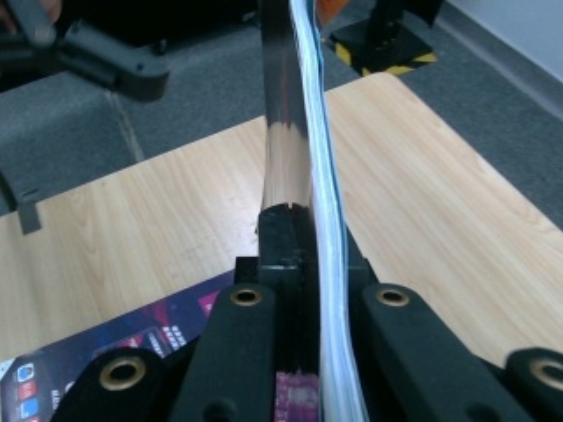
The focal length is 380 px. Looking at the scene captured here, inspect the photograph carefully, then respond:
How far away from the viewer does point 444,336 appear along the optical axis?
0.061m

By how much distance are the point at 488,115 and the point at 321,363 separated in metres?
1.535

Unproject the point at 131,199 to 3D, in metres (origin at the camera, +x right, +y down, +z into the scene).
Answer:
(-0.180, -0.014, 0.447)

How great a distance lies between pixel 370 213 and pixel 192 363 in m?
0.405

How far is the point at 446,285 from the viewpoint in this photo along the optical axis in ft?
1.308

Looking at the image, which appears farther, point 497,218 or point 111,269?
point 497,218

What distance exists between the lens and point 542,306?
38.9cm

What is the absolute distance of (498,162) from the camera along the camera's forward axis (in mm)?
1257

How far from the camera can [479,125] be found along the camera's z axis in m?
1.345

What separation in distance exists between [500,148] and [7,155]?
1660mm

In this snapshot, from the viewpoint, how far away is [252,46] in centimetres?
156.9

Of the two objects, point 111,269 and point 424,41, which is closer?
point 111,269

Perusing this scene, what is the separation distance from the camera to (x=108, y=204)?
1.452 ft

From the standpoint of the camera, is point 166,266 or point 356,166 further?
point 356,166

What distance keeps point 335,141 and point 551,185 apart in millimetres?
1035

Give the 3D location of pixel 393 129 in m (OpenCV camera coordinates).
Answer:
(0.148, -0.109, 0.514)

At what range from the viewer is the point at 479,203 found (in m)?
0.453

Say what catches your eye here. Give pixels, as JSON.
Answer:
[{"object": "magazine", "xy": [307, 106]}]
